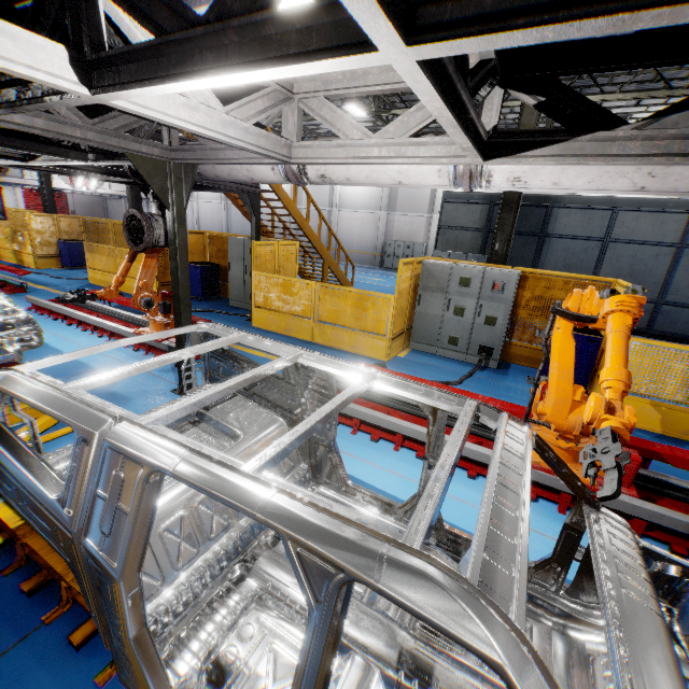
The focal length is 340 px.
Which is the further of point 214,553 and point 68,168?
point 68,168

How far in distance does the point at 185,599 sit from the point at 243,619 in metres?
0.40

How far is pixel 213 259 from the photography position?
40.5 ft

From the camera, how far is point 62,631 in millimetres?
2359

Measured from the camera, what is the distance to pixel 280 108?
345cm

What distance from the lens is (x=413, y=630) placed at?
2.24 meters

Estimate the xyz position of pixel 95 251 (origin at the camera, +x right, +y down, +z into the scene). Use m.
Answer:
(-8.87, -3.32, 12.27)

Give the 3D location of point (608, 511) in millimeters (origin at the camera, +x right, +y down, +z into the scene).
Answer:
(1581, 1001, 2061)

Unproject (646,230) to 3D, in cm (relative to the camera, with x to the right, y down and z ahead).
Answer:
(1015, -382, 1158)

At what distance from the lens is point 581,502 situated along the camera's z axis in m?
2.08

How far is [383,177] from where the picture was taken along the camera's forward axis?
356cm

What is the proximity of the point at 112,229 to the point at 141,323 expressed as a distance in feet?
25.7

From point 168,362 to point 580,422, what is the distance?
12.3 feet

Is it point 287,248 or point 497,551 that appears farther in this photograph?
point 287,248

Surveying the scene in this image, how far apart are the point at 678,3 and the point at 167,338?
24.1 ft

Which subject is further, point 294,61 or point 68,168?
point 68,168

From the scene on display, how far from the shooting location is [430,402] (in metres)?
2.13

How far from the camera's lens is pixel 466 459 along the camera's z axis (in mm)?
4336

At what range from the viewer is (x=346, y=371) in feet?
7.97

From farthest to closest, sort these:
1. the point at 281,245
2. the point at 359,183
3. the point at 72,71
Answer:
the point at 281,245, the point at 359,183, the point at 72,71

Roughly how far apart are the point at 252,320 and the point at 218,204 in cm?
2815

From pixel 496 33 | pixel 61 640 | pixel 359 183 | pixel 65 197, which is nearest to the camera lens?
pixel 496 33

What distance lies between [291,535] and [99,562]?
0.98 metres
